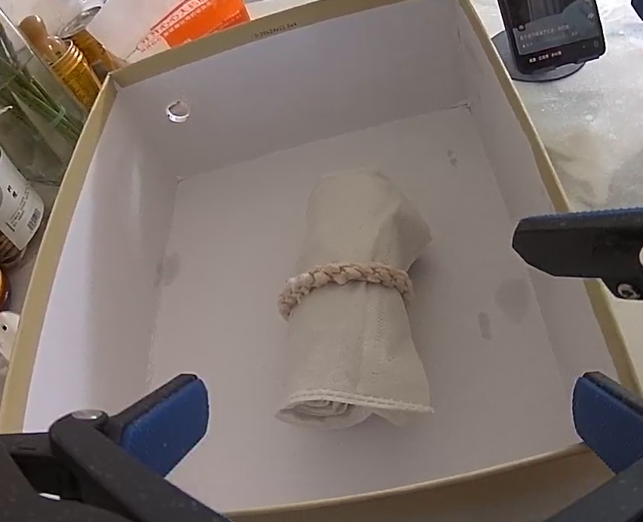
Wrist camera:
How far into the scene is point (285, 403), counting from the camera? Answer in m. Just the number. 0.251
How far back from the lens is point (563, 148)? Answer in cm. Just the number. 35.5
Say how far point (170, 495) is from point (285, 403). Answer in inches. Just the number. 7.1
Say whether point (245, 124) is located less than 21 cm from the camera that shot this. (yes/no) no
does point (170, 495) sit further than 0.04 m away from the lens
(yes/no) yes
